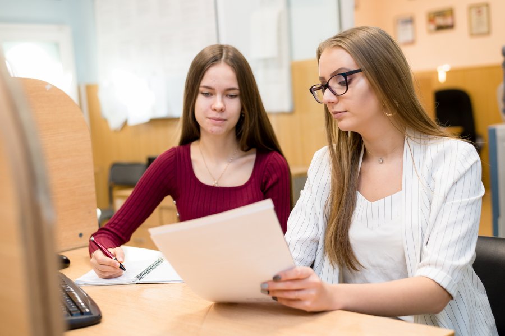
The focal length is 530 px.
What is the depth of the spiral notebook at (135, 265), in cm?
143.7
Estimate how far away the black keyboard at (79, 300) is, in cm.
110.5
